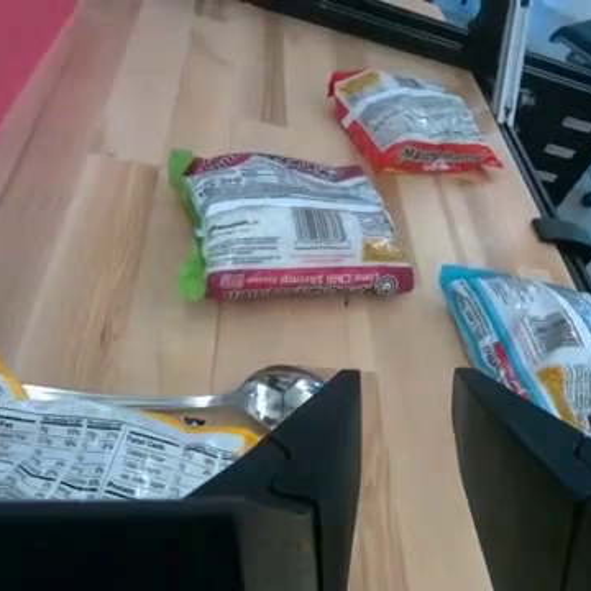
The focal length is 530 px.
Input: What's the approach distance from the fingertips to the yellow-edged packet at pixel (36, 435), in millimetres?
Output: 64
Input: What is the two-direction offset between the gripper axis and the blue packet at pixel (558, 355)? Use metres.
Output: right: 0.10 and down: 0.08
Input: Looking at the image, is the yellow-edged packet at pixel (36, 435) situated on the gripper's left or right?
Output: left
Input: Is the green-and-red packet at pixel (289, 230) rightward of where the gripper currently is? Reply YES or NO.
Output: NO
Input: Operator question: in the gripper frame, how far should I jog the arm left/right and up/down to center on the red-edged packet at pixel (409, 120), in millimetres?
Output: right: 24 and up: 45
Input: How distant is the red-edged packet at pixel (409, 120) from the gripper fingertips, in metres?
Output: 0.37
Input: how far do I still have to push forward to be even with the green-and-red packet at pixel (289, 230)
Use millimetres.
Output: 193
